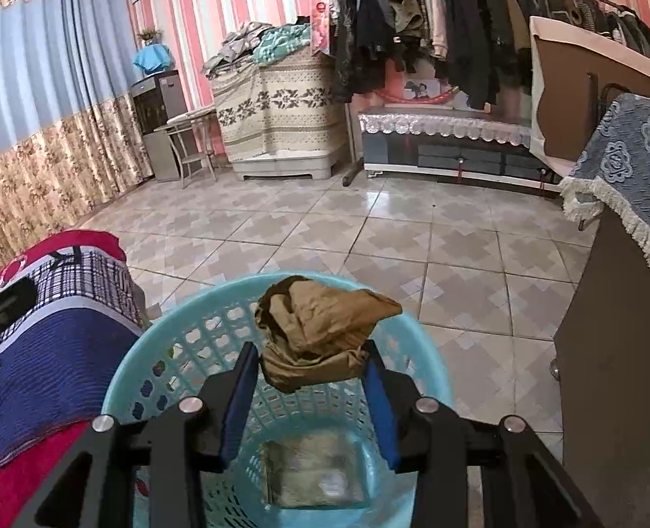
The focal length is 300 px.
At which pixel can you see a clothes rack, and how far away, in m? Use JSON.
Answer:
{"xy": [455, 33], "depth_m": 1.046}

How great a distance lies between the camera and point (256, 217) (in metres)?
1.54

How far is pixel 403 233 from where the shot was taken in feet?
4.11

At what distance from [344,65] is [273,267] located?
1.07 meters

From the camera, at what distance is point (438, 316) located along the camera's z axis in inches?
33.76

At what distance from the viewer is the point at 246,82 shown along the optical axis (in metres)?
1.58

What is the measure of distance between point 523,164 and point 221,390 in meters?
1.87

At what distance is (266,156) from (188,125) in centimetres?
92.9

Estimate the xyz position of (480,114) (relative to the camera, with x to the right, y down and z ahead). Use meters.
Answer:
(0.948, -0.893, 1.500)

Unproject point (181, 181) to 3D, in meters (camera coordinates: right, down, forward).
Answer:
(-1.228, -0.718, 2.353)

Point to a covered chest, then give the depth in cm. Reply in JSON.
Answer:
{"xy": [277, 107], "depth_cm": 164.5}

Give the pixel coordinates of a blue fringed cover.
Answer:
[642, 221]

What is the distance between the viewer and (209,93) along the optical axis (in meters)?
2.20

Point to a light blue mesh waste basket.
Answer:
(148, 369)

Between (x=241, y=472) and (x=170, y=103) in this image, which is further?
(x=170, y=103)

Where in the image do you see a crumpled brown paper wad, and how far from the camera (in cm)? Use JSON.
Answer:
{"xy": [321, 330], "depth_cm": 10.4}

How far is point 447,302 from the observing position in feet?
2.95

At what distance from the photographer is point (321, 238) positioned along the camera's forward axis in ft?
4.23

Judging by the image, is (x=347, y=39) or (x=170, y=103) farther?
(x=170, y=103)

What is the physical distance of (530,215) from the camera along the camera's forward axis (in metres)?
1.27

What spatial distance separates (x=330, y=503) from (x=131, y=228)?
201.1 cm

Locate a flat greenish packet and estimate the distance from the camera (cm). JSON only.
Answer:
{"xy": [316, 478], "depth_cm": 29.4}

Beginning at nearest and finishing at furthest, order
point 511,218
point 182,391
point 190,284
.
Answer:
point 182,391, point 190,284, point 511,218
